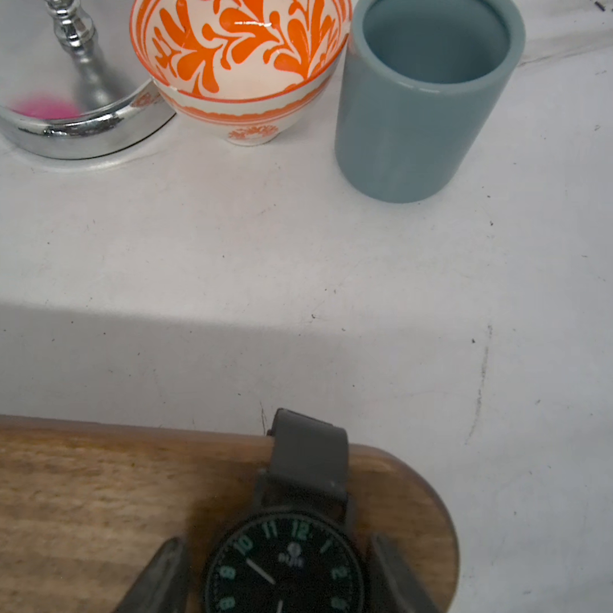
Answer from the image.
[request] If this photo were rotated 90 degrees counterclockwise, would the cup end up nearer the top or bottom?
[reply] top
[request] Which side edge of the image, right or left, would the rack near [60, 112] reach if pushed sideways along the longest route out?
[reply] right
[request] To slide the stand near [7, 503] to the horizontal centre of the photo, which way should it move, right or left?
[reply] right
